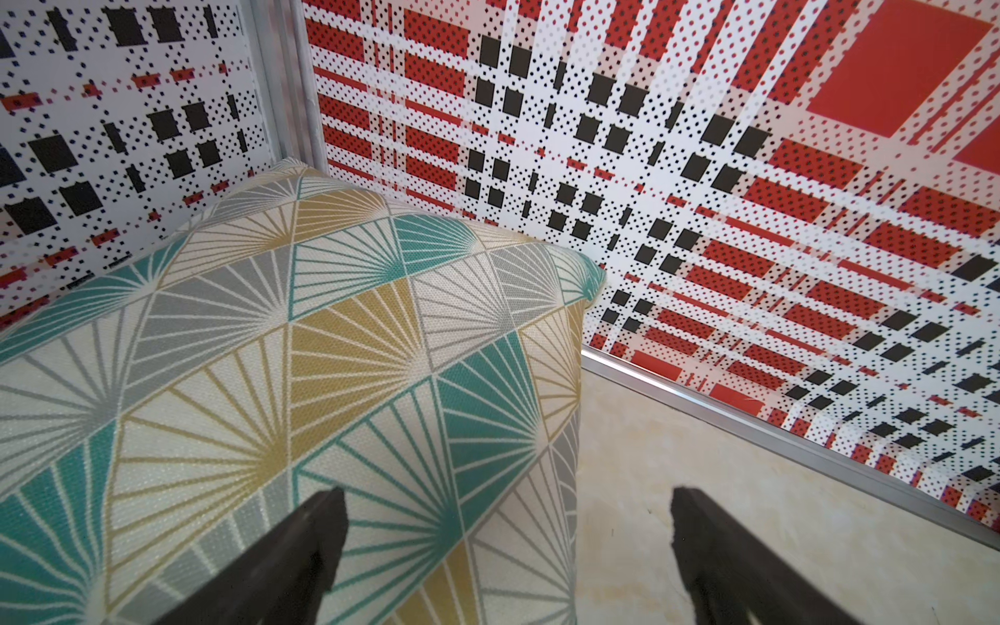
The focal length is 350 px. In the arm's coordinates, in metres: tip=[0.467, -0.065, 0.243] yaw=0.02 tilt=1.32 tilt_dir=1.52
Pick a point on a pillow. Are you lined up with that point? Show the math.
Pillow: at (270, 378)
Spot straight below the gripper: (461, 586)
Gap right in the picture ≈ -0.104 m
Gap up in the picture ≈ 0.070 m
Picture right, in the arm's axes = (cos(yaw), sin(yaw)) = (cos(0.02), sin(0.02)) = (1.000, 0.020)
Picture up, in the arm's axes = (-sin(yaw), cos(yaw)) = (-0.020, 1.000)
Move = gap right * picture right + gap up * picture up = -0.104 * (1.000, 0.020) + 0.070 * (-0.020, 1.000) = (-0.105, 0.068) m
New position = tip + move = (0.467, -0.065) + (-0.105, 0.068) = (0.362, 0.003) m
Length of the move = sqrt((-0.105)^2 + 0.068^2) = 0.125 m
Lined up (within 0.02 m)? 0.125 >= 0.02, so no
